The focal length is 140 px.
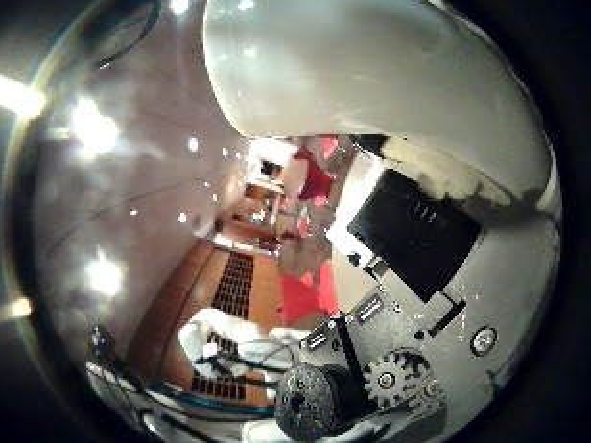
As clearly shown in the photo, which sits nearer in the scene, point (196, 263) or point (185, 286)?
point (185, 286)

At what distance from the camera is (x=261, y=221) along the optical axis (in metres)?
6.26

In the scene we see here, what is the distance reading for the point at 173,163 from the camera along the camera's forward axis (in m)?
2.17

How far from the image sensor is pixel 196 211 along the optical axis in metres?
3.75

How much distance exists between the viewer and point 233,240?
5484 mm

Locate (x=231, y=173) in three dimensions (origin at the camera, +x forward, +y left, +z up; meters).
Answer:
(5.203, 2.489, 1.846)

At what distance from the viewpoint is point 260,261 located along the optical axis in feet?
15.69

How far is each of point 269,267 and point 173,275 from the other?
2.86 metres

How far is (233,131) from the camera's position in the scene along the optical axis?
12.989 ft

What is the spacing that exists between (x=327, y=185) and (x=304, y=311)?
1.35 m

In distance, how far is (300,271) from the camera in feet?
9.93

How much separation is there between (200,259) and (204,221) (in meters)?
1.30

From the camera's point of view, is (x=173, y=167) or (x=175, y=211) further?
(x=175, y=211)

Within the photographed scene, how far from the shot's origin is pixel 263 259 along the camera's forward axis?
195.42 inches

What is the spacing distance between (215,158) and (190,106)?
1.97 metres

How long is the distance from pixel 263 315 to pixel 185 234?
9.819ft

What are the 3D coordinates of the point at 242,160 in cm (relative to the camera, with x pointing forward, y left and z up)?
(554.7, 218.7, 253.0)

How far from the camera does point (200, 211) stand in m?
3.97

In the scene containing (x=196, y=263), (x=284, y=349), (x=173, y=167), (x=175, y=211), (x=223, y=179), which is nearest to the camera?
(x=284, y=349)

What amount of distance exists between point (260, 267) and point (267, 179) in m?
3.45

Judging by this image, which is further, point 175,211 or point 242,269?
point 242,269

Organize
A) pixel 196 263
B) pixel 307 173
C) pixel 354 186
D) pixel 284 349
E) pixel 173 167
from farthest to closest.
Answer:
1. pixel 196 263
2. pixel 173 167
3. pixel 307 173
4. pixel 354 186
5. pixel 284 349

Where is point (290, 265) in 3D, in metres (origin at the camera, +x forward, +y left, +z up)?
(3.719, 0.127, -1.155)
